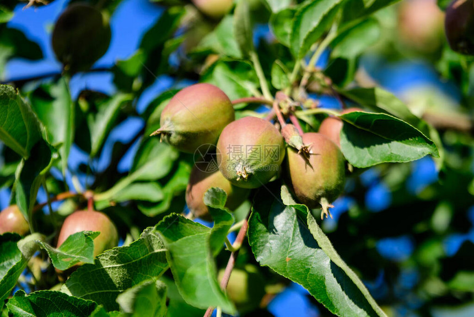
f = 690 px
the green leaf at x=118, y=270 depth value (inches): 12.0
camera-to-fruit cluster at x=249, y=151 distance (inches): 11.7
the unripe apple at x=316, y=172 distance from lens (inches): 11.9
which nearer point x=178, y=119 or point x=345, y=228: point x=178, y=119
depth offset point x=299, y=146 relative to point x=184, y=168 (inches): -3.1
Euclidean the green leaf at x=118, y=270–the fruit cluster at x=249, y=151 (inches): 3.1
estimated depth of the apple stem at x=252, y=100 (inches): 14.1
